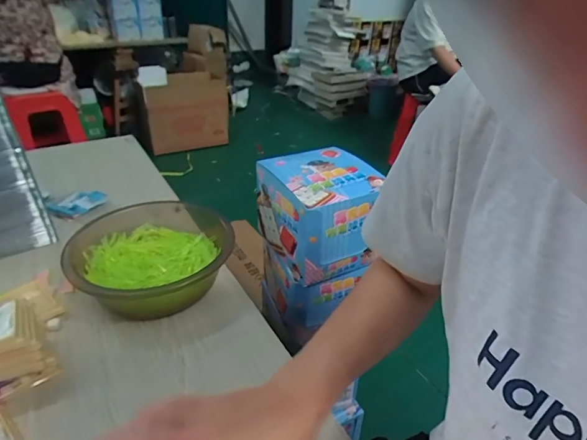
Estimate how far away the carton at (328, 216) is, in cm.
64.2
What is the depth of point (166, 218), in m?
0.546
